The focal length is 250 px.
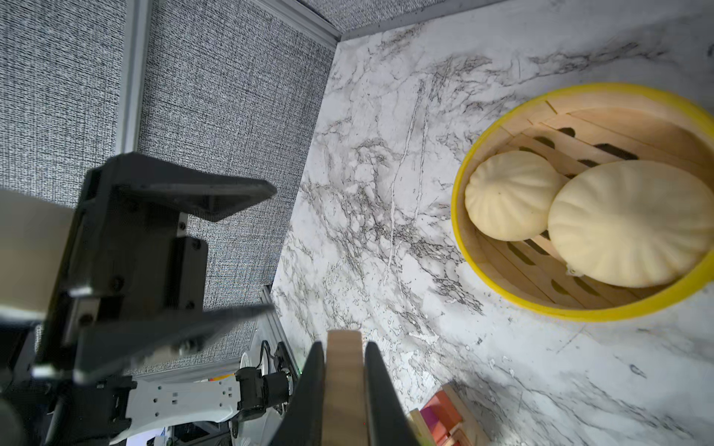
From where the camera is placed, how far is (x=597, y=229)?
0.154 metres

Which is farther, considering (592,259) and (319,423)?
(592,259)

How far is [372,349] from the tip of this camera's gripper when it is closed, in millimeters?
14

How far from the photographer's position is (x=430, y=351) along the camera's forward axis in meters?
0.322

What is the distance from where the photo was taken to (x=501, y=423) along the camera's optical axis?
0.822 feet

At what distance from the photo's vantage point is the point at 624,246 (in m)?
0.146

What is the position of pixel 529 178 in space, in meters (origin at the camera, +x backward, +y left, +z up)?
(-0.200, -0.147, 0.026)

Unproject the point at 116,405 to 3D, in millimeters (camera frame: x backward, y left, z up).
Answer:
(-354, 326, -255)

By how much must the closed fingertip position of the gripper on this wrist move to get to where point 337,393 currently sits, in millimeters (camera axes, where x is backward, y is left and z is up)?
(19, 2, -1)

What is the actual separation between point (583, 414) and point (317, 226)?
494 millimetres

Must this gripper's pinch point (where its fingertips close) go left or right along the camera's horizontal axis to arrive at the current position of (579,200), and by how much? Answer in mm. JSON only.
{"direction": "right", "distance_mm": 156}

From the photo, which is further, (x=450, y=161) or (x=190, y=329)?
(x=450, y=161)

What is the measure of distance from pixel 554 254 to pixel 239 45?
69.9 centimetres

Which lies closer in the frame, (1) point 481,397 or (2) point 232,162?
(1) point 481,397

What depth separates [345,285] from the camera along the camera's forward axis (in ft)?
1.586

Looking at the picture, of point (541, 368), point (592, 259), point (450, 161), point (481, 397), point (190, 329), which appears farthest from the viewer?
point (450, 161)

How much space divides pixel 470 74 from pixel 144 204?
1.207 ft

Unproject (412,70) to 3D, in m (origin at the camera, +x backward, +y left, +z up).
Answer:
(-0.404, -0.107, 0.218)

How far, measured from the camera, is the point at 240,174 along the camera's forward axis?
27.15 inches

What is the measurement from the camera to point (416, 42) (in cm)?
40.5

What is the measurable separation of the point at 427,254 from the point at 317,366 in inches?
11.46

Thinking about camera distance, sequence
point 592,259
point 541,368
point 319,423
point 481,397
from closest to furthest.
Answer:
point 319,423 → point 592,259 → point 541,368 → point 481,397

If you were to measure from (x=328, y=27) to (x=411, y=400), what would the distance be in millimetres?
759

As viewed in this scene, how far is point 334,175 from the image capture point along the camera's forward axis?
22.11 inches

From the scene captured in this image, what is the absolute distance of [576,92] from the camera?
0.602 ft

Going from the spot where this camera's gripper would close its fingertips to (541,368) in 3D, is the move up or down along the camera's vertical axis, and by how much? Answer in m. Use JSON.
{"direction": "down", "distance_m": 0.083}

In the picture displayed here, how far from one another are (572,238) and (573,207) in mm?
19
